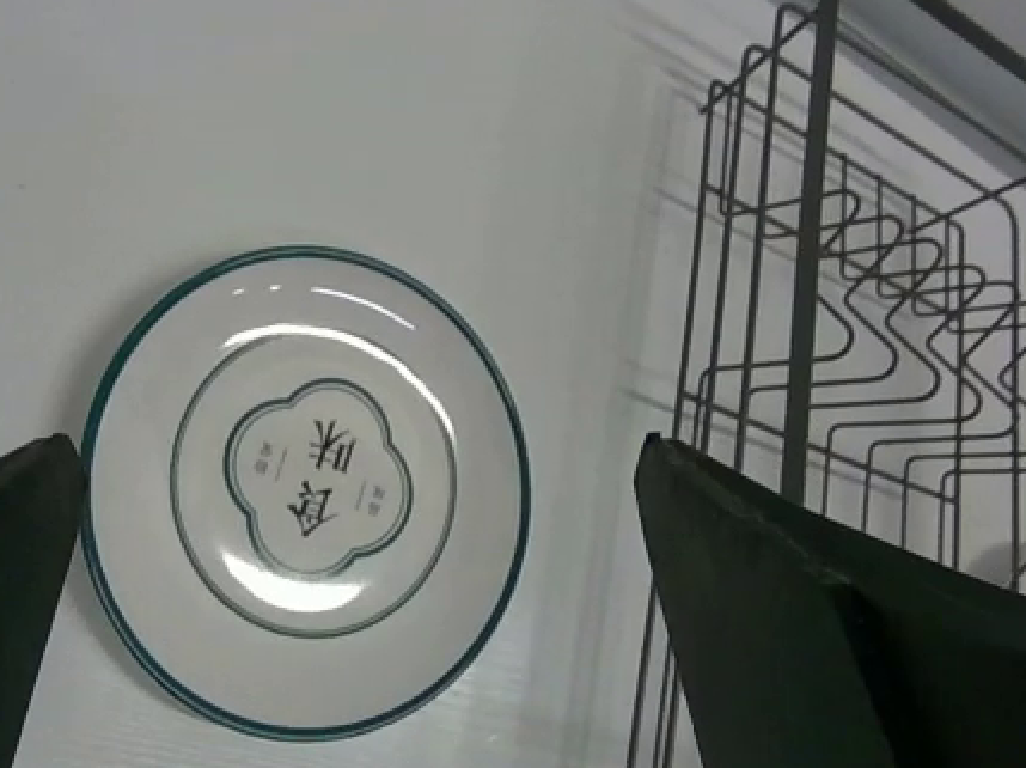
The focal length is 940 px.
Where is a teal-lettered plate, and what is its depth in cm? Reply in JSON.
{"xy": [304, 448], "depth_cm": 36.0}
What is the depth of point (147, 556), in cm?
32.5
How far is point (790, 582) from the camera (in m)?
0.091
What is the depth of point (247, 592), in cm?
34.0
